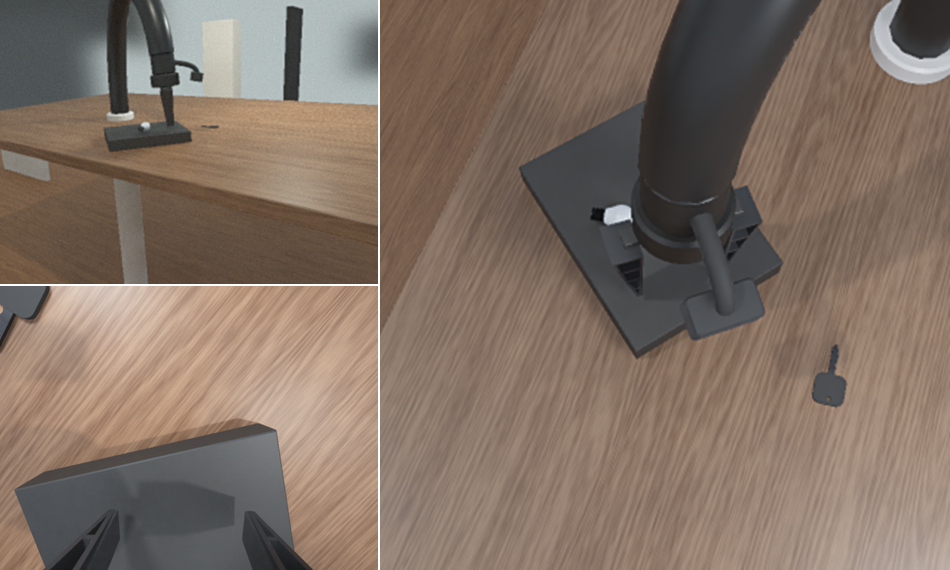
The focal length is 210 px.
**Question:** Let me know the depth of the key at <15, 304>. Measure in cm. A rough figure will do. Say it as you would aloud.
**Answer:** twelve centimetres

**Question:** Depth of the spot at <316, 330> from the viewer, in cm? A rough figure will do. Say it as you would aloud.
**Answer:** thirteen centimetres

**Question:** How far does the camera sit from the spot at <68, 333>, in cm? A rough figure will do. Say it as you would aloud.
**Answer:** thirteen centimetres

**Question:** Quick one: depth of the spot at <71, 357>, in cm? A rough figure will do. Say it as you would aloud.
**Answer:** thirteen centimetres

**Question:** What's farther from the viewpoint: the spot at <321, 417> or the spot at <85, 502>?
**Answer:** the spot at <321, 417>

